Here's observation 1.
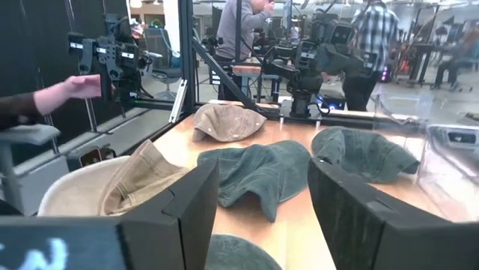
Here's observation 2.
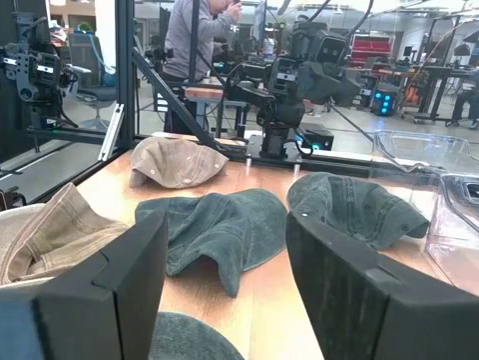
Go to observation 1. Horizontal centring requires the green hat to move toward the left.
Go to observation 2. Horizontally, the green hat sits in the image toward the right.
